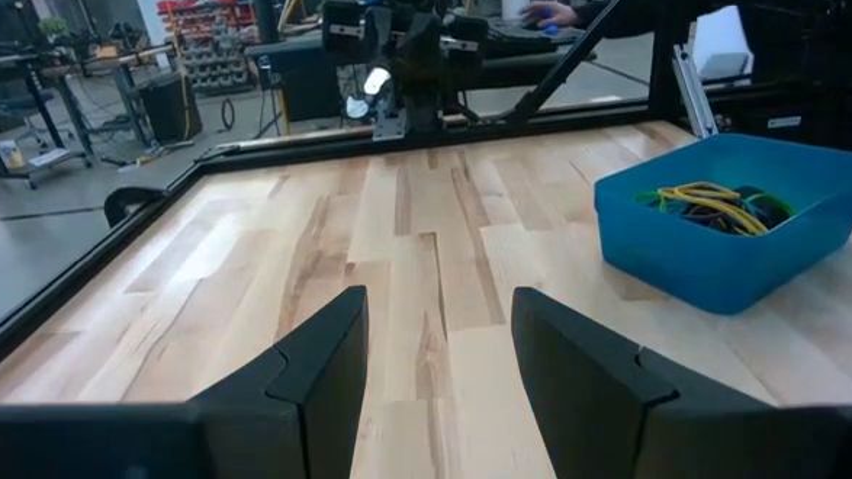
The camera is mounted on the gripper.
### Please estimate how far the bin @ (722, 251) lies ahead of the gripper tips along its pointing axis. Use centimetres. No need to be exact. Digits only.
14

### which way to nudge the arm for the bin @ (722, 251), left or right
right

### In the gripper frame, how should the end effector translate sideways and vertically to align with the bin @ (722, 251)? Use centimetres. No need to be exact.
right: 17, down: 5

